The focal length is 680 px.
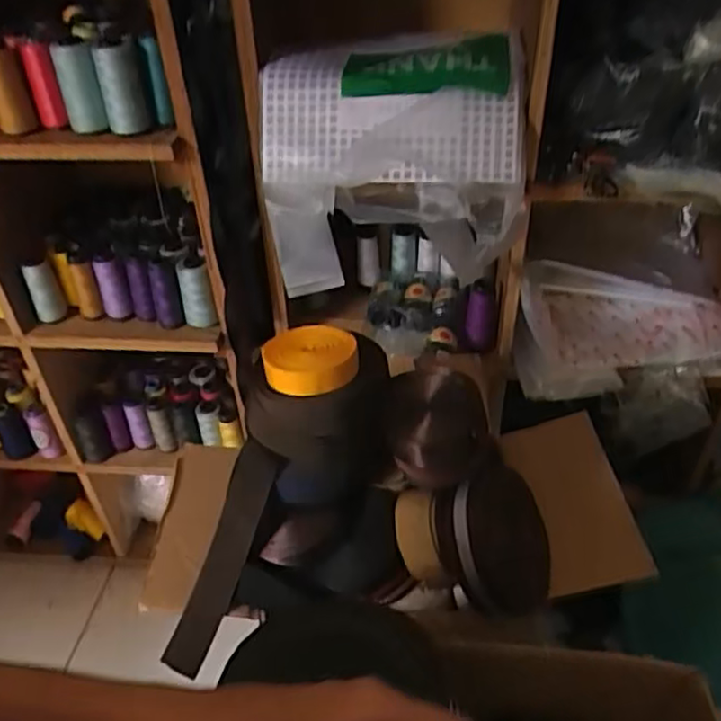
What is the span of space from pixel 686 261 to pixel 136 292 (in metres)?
0.906

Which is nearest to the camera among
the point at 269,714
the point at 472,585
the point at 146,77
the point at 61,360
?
the point at 269,714

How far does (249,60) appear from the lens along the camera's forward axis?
3.128ft

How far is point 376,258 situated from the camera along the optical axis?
45.39 inches

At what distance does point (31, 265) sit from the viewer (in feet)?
3.395

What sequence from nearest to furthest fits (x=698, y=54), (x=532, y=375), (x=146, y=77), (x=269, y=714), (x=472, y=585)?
(x=269, y=714)
(x=472, y=585)
(x=698, y=54)
(x=146, y=77)
(x=532, y=375)

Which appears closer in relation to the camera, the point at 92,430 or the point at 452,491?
the point at 452,491

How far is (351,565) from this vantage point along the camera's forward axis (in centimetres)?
67.6

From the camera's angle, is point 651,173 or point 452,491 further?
point 651,173

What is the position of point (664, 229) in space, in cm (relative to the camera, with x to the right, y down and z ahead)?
(50.6, -21.8, 113.8)

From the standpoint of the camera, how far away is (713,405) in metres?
1.015

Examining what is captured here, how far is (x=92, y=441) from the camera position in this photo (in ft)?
4.167

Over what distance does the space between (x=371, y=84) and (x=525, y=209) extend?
233 mm

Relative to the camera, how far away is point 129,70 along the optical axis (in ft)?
2.654

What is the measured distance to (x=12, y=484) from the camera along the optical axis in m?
1.484

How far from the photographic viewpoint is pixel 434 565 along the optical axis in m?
0.655

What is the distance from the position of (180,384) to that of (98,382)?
0.155 metres

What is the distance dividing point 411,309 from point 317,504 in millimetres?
450

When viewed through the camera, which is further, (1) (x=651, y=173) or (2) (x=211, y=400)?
(2) (x=211, y=400)

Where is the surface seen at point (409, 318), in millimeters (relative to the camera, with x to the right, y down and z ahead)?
(75, -64, 1041)

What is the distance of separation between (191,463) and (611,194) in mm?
584

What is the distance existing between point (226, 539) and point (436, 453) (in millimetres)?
232

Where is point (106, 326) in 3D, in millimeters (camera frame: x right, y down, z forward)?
(-406, -54, 1095)
